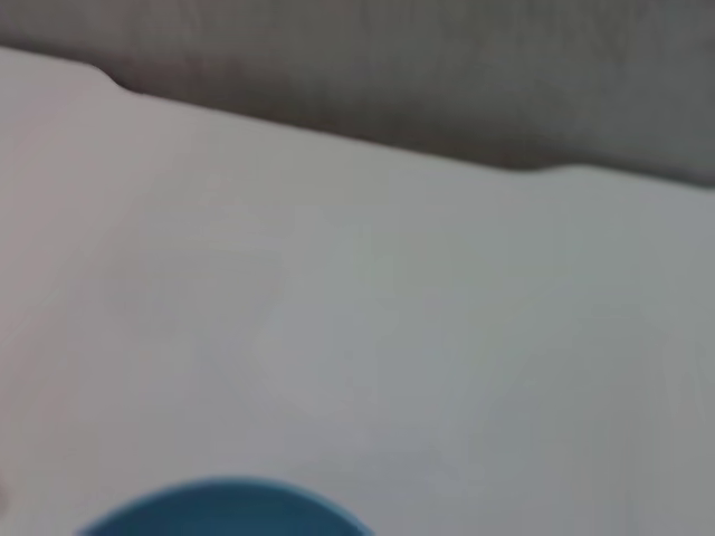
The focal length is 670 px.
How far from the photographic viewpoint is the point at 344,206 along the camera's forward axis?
0.485m

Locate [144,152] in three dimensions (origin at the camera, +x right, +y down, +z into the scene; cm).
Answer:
(-16.7, -8.9, 51.6)

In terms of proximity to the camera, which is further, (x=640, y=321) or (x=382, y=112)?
(x=382, y=112)

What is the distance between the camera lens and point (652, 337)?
413mm

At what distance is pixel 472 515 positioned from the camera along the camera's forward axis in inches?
13.04

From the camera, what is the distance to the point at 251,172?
0.506 m

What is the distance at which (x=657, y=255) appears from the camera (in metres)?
0.464

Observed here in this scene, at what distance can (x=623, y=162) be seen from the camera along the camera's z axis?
1.732ft

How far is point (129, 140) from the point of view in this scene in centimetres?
52.5

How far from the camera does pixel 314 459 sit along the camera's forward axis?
0.347 metres

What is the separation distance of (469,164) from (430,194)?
0.051m

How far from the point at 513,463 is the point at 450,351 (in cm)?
7.6

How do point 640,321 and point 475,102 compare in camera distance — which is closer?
point 640,321

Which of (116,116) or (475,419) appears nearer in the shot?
(475,419)

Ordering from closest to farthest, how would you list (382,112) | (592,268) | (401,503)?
(401,503) → (592,268) → (382,112)

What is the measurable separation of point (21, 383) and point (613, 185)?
0.419 metres

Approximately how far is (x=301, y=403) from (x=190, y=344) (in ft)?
0.252

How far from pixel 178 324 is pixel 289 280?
74 mm

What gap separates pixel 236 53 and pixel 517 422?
360mm

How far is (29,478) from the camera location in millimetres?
334

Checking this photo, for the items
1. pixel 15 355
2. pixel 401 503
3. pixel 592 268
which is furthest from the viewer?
pixel 592 268

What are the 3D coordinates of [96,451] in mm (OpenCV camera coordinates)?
(-136, 92, 345)

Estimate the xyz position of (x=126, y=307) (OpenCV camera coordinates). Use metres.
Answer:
(-0.144, 0.023, 0.411)
